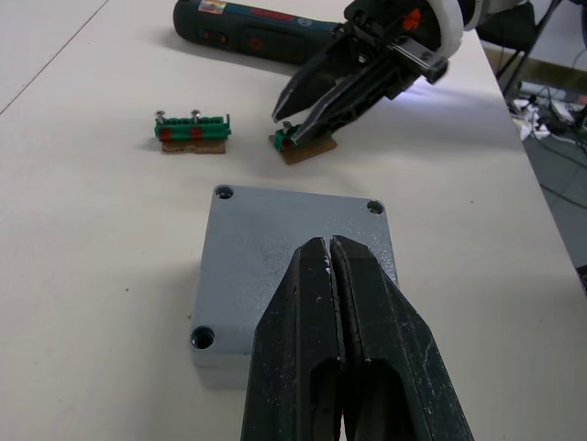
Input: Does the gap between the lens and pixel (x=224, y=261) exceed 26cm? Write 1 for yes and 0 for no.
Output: 0
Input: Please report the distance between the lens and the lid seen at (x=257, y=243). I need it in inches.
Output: around 5.4in
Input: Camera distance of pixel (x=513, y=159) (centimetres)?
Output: around 28.5cm
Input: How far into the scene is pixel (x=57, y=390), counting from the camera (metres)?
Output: around 0.146m
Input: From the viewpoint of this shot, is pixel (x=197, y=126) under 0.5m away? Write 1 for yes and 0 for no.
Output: 1
